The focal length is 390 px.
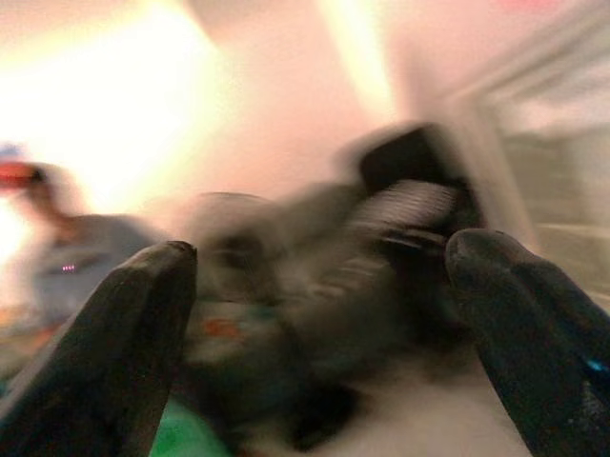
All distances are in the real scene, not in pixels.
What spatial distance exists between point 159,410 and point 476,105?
0.947 m

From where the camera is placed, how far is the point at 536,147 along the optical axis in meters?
0.818

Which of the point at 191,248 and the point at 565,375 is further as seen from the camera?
the point at 191,248

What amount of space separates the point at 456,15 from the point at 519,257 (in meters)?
0.968

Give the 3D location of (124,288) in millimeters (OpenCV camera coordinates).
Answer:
(-33, 12, 71)

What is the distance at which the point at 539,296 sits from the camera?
0.225ft

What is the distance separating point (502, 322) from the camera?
7.5cm

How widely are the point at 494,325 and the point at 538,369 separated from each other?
0.042ft

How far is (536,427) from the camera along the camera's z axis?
69 millimetres

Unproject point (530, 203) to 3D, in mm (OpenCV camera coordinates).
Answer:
(505, -43, 854)

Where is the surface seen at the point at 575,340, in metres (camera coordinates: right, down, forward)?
(0.043, 0.019, 0.060)

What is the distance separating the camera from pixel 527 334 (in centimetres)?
6.9

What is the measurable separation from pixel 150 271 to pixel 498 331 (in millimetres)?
70

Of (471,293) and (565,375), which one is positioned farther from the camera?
(471,293)

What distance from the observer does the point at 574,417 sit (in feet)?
0.204

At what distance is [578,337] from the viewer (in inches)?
2.38

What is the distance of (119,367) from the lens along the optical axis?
0.061 m

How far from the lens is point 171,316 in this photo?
77 mm
